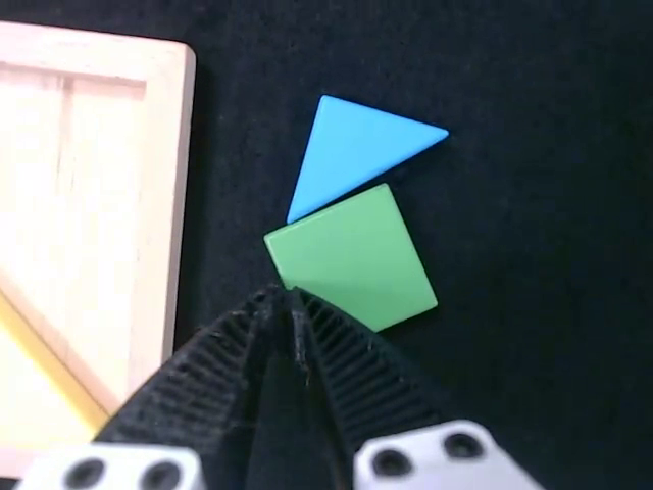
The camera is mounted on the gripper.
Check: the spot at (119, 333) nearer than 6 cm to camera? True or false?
false

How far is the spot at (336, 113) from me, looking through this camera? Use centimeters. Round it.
I'd say 12 cm.

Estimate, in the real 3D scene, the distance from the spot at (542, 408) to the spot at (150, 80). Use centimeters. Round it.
About 14 cm.

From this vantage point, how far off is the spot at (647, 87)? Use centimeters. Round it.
It's roughly 13 cm from the lens.

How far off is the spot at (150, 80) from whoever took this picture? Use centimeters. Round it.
12 cm, roughly.

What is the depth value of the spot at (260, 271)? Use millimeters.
It's 131 mm away.

